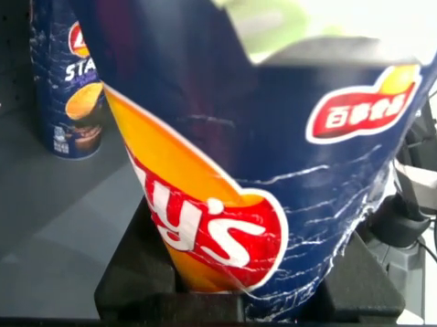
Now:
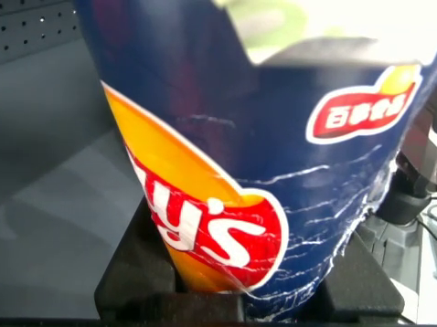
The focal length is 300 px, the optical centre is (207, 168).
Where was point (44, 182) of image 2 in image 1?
[53, 223]
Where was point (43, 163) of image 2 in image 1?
[52, 204]
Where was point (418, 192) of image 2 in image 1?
[414, 215]
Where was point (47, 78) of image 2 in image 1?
hidden
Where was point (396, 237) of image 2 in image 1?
[398, 261]
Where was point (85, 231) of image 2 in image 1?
[93, 270]
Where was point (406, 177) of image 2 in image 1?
[402, 200]
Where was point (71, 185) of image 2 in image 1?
[79, 225]
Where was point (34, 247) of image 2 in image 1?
[45, 289]
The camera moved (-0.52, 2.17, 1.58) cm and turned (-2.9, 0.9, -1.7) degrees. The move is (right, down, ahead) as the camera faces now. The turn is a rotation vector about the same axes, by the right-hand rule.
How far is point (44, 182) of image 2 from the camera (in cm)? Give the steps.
Same point in image 1: (53, 223)
Lens distortion: small
Corrected for the turn = (53, 223) rotated by (2.9, -0.9, 1.7) degrees = (47, 203)
Shift in y = 203 - 182 = 21 px
Pixels from centre = 203 - 168 = 35 px
Depth = (focal length · move down - pixels from centre · move ahead) / shift = (300 · 2.17 - 35 · 1.58) / 21 = (651 - 55.3) / 21 = 595.7 / 21 = 28.4 cm
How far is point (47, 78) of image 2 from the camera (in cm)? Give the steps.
Same point in image 1: hidden, so can't triangulate
Depth ≈ 35.8 cm
